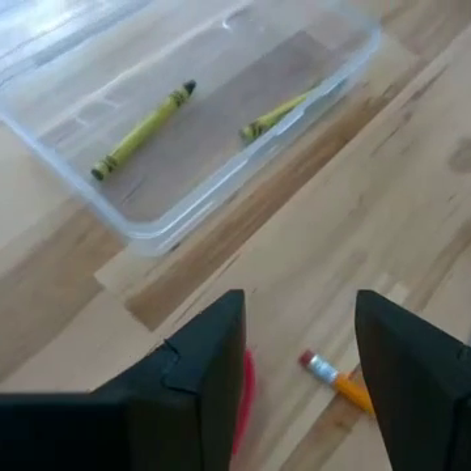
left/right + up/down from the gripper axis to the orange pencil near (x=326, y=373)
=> 1.9 centimetres to the right / 7.8 centimetres down
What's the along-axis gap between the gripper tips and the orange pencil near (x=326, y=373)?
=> About 7.7 centimetres
